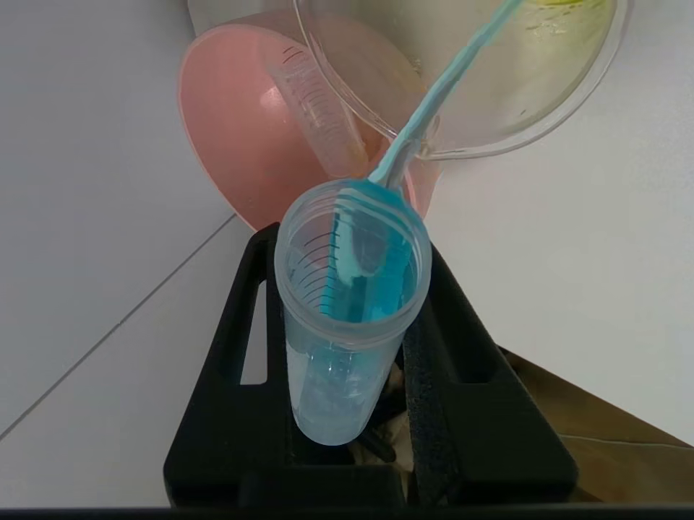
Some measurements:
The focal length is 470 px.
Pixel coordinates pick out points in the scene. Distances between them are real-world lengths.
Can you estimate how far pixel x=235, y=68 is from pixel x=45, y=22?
About 10.0 centimetres.
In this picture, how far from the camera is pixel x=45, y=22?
It's 22.5 centimetres away.
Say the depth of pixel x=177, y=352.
46.0 centimetres from the camera.
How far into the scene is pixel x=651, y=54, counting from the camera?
It's about 19.0 centimetres away.
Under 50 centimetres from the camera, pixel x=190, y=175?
yes
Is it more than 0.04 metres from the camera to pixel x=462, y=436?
yes
